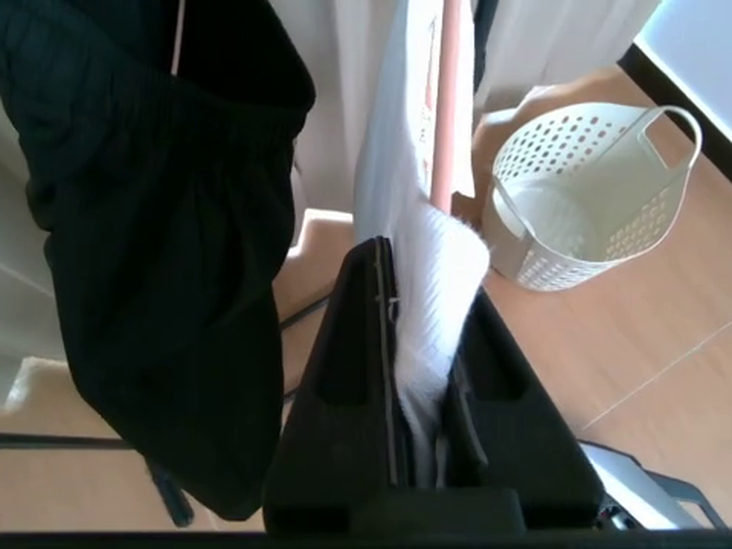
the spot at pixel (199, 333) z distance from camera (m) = 0.3
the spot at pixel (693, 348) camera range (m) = 1.3
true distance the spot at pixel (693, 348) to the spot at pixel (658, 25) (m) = 0.9
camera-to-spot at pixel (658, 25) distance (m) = 1.4
